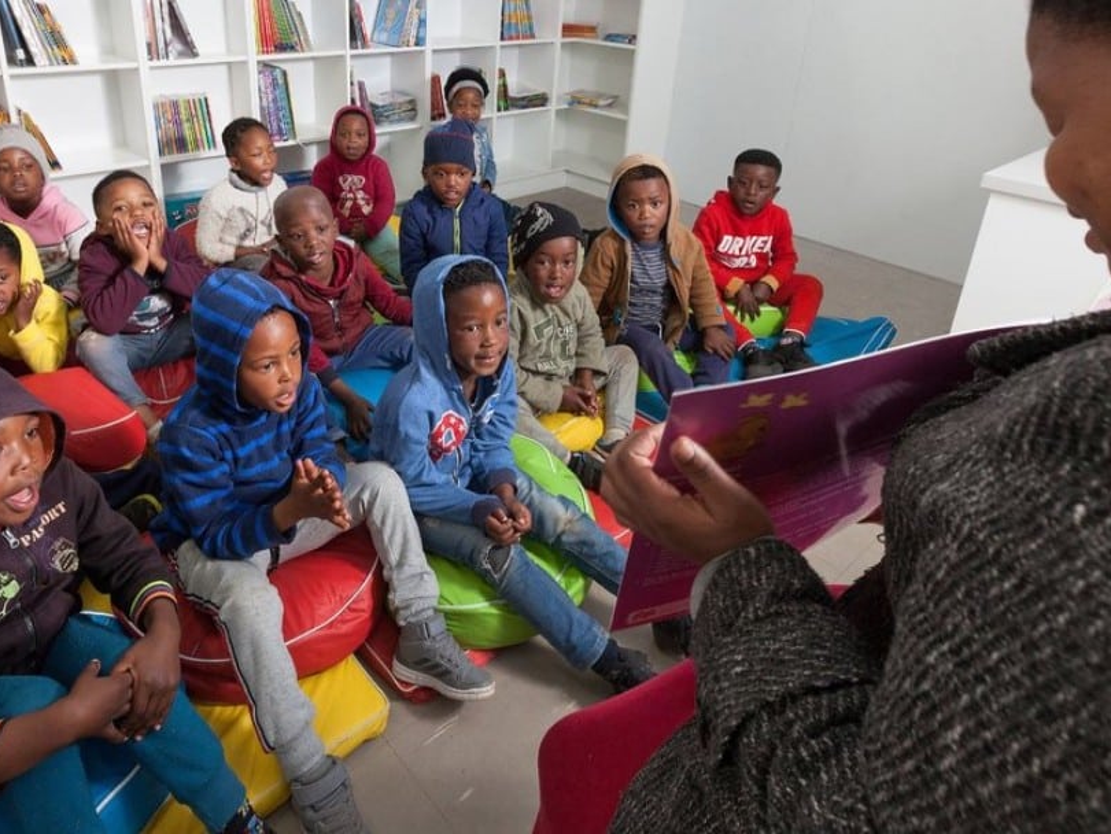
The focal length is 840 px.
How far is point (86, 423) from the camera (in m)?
2.373
